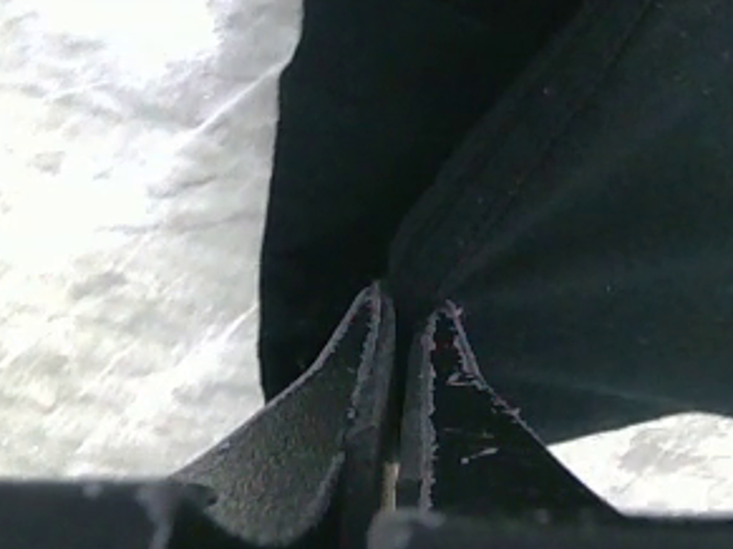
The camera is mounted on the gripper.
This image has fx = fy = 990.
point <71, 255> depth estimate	20 centimetres
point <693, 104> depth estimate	16 centimetres
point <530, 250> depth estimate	17 centimetres
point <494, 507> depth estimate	7 centimetres
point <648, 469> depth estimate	24 centimetres
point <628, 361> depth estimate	19 centimetres
